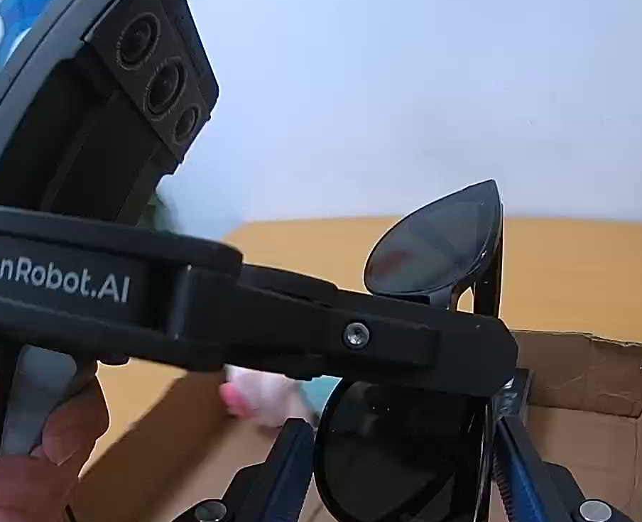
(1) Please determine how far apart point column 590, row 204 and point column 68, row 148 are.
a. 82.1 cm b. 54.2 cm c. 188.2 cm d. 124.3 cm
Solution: a
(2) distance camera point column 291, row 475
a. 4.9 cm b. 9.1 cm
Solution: b
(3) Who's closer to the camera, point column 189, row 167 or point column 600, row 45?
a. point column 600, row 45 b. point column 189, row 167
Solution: a
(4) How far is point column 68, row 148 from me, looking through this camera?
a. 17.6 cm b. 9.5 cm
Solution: b
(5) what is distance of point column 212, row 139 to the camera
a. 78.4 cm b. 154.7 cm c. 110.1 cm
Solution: c
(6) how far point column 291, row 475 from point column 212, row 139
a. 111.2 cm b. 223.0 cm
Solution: a
